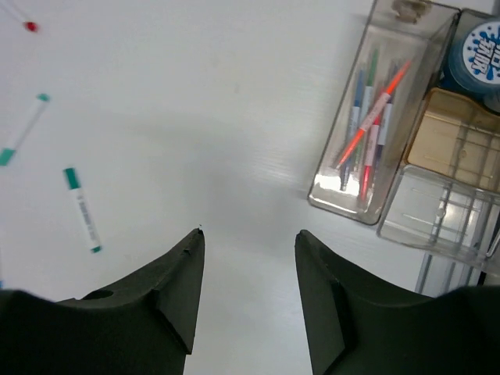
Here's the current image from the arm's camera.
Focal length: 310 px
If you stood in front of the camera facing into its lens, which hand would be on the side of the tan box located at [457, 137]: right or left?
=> left
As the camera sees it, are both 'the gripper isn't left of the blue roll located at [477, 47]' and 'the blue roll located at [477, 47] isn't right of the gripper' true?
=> no
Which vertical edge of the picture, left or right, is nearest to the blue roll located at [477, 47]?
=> right
